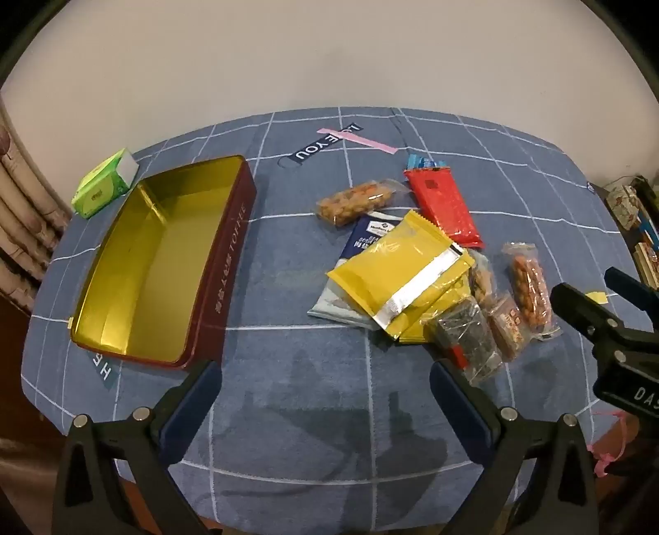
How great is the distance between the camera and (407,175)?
25.7 cm

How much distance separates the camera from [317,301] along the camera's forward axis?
212mm

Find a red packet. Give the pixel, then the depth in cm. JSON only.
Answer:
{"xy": [445, 205], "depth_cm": 23.4}

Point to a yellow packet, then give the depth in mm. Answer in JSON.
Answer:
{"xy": [395, 271], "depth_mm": 180}

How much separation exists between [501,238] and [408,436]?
8.96 inches

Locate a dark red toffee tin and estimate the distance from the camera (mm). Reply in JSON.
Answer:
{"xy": [222, 263], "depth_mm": 202}

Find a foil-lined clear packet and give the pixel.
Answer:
(465, 337)

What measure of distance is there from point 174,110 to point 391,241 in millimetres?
523

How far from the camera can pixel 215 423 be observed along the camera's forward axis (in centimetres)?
16.5

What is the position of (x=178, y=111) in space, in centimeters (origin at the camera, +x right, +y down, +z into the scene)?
(-30.5, -36.0, 37.0)

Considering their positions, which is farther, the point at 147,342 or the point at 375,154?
the point at 375,154

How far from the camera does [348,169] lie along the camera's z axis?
0.295 metres

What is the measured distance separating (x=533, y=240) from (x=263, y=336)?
323 mm

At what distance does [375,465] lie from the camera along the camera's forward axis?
0.143 metres

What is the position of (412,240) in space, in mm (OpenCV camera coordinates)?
(69, -35, 191)

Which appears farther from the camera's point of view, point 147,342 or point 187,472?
point 147,342

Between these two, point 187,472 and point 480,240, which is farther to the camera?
point 480,240

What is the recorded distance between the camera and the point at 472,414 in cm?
6.4

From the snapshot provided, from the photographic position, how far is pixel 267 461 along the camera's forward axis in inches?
5.85

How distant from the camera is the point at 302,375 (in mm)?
183

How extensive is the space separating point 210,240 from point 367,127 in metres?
0.300
